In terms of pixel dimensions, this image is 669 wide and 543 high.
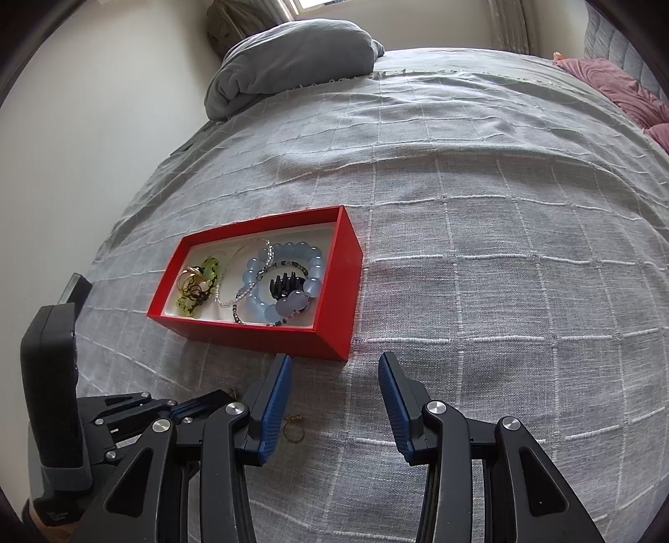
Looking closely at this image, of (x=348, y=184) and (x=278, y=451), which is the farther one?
(x=348, y=184)

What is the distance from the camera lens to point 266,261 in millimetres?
183

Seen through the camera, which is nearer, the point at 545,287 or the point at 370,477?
the point at 370,477

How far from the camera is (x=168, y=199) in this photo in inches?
18.55

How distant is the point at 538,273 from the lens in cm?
15.7

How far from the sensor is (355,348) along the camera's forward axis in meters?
0.176

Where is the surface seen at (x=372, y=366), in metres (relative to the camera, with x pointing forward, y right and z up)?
(0.165, 0.024, -0.049)

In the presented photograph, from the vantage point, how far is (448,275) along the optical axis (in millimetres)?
183

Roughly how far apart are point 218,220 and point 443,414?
0.355m

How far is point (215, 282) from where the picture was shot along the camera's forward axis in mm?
204

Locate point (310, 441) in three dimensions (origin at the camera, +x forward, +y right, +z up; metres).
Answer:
(0.153, -0.018, -0.100)

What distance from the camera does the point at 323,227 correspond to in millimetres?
183

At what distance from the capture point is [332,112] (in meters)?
0.421

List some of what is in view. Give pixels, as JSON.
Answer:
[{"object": "folded grey blanket", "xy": [292, 66]}]

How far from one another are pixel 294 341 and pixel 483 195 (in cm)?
21.5

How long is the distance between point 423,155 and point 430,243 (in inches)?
4.95

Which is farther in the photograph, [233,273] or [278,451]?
[233,273]

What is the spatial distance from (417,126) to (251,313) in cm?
34.0
